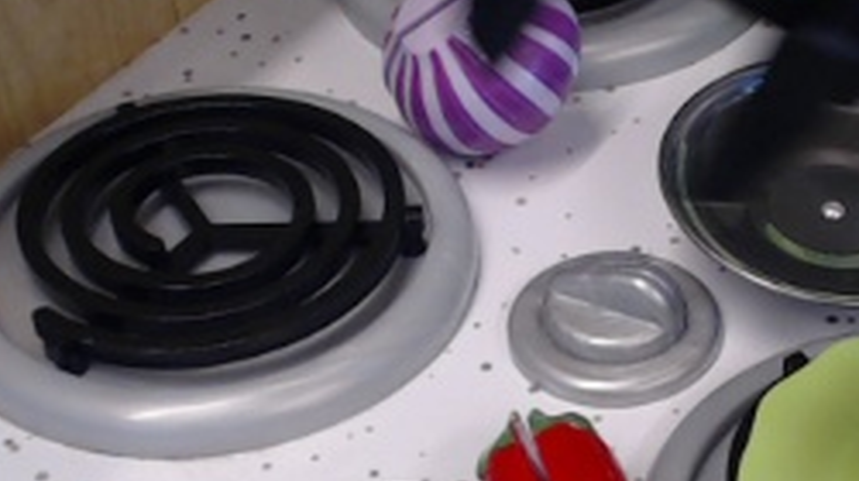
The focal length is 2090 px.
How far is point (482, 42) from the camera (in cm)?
38.8
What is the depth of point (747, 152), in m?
0.381
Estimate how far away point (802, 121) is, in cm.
37.1
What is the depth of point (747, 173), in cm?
38.5
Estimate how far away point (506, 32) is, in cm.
38.9
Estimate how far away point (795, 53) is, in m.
0.362
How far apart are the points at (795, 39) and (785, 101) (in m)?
0.013
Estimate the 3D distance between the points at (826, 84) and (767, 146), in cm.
2.0
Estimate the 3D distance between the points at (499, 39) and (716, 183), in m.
0.048
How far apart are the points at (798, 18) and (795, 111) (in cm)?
1.8
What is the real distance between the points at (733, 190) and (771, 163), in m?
0.012
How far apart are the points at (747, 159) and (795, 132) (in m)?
0.013
